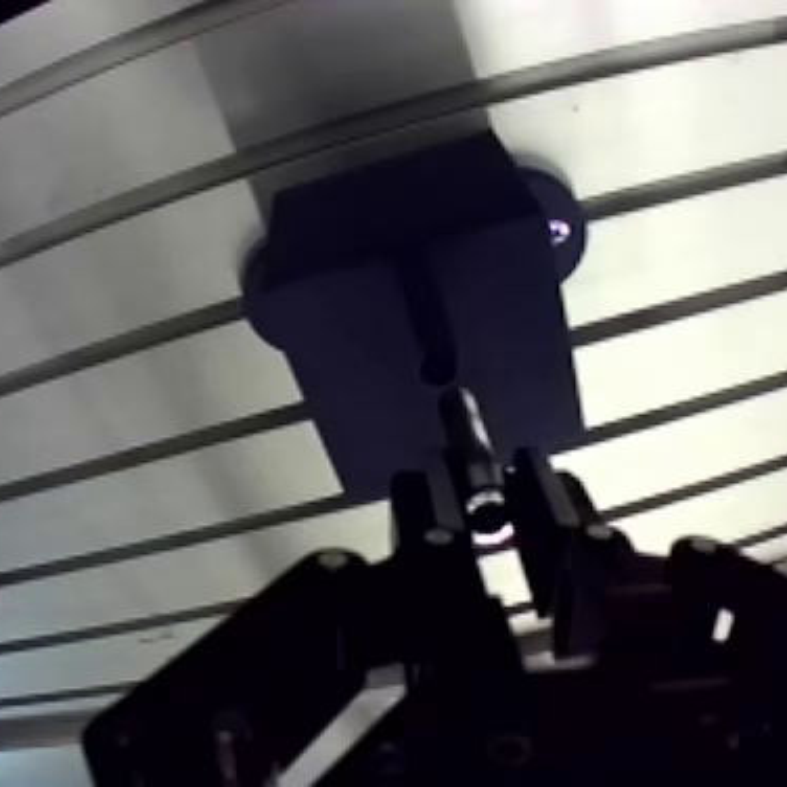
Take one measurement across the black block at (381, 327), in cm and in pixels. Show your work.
Real size ≈ 7.5 cm
Opposite edges: (282, 353), (562, 281)
Apparent size = √((562 − 282)² + (353 − 281)²) = 289 px
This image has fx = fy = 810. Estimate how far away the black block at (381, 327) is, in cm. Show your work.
Distance = focal length × real size ÷ apparent size = 810 × 7.5 ÷ 289 = 21.0 cm
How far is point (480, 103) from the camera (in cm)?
24.2
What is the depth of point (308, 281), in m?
0.199
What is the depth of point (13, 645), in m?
0.403
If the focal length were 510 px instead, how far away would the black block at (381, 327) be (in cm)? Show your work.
Distance = focal length × real size ÷ apparent size = 510 × 7.5 ÷ 289 = 13.2 cm
